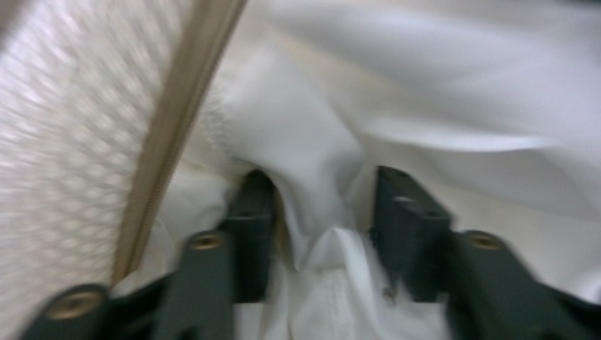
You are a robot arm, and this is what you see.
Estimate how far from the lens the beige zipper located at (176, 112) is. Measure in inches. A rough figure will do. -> 3 inches
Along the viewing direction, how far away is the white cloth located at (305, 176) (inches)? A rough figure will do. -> 3 inches
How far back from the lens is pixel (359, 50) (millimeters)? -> 89 millimeters
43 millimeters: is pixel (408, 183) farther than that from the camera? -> yep
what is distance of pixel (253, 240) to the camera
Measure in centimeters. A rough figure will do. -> 7 centimeters
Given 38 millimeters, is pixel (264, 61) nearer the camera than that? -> nope
